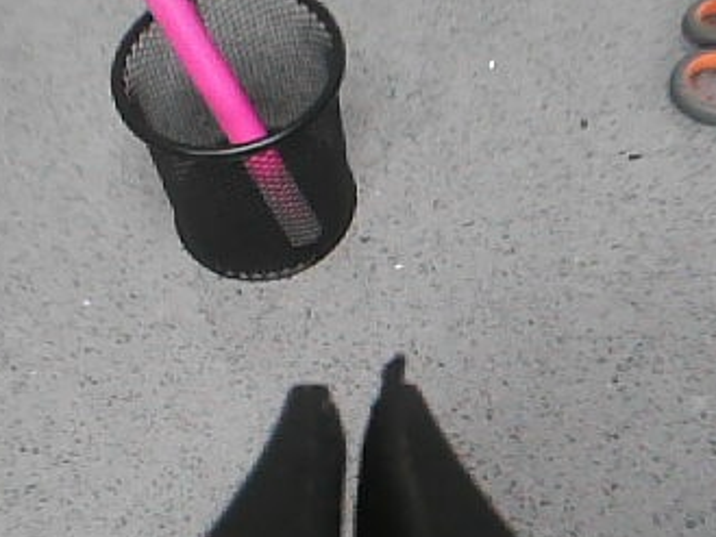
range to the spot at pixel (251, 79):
17.1 in.
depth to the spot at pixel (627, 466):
15.9 in.
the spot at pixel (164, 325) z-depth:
17.6 in.
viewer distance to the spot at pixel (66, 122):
20.0 in.
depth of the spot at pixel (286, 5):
16.3 in.
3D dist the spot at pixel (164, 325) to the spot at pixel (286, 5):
5.5 in.
